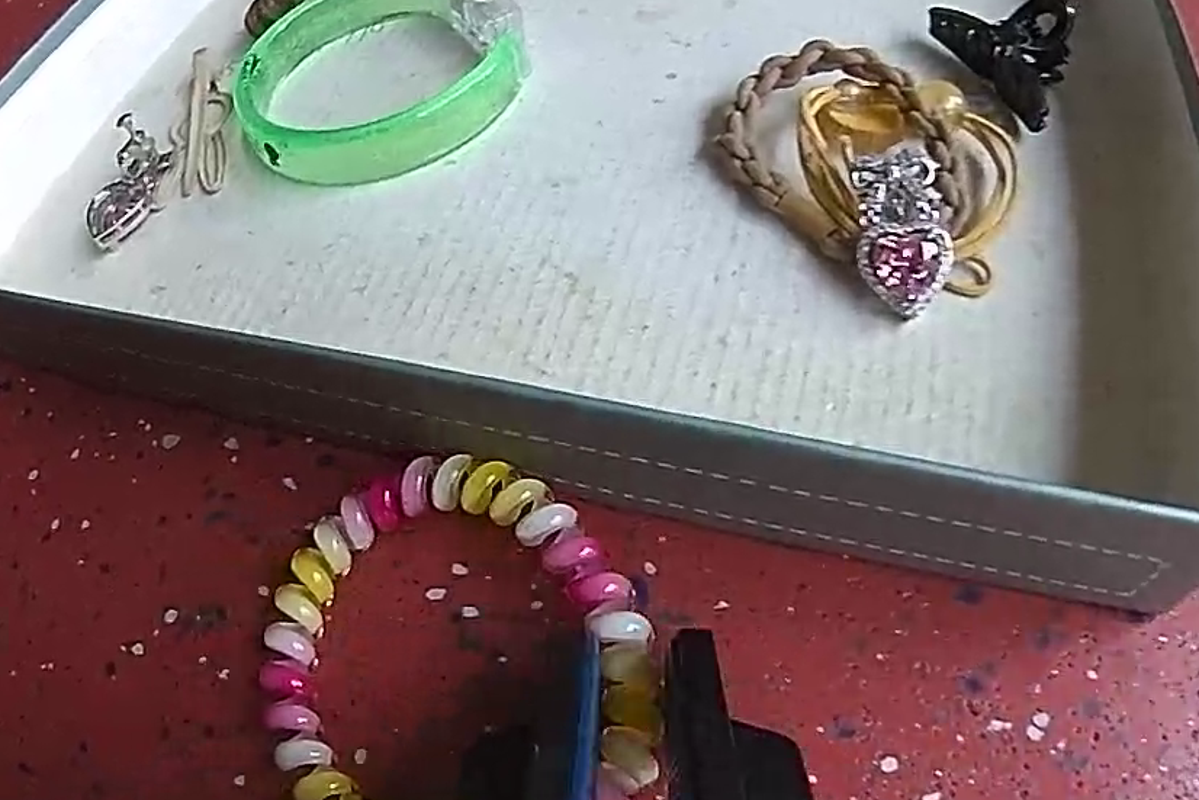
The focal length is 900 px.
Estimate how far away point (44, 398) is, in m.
0.17
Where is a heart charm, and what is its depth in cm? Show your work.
Pixel: (902, 267)
Edge pixels: (904, 228), (904, 317)
Span in the image = 317 − 228 = 89 px
Real span ≈ 1.6 cm
Depth = focal length × real span / span in the image = 900 × 1.6 / 89 = 16.2 cm
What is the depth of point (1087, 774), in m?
0.12
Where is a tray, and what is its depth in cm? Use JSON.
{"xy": [571, 301], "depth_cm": 17.0}
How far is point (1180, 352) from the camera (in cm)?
14.1
